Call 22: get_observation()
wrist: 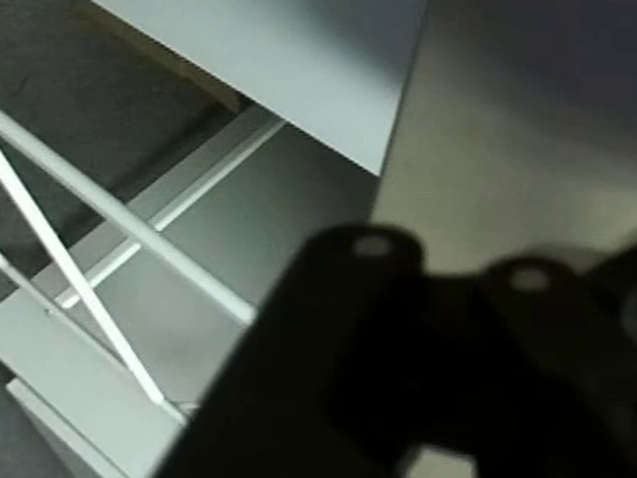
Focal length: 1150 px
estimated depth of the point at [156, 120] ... 1264 mm
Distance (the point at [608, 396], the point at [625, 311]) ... 26 mm
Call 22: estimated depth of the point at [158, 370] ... 1171 mm
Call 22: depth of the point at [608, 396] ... 98 mm
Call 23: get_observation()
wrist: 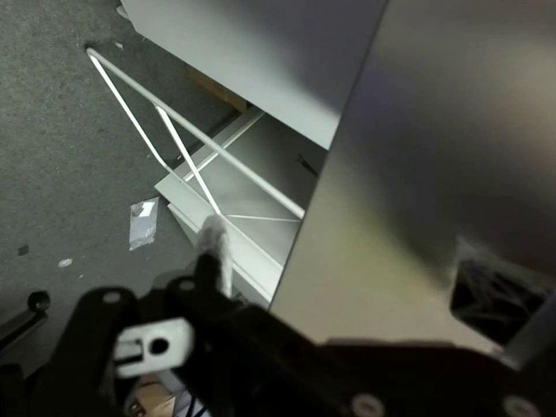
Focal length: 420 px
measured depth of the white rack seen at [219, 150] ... 761 mm
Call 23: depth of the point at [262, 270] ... 1158 mm
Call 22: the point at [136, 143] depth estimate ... 1258 mm
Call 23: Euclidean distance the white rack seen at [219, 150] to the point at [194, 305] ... 674 mm
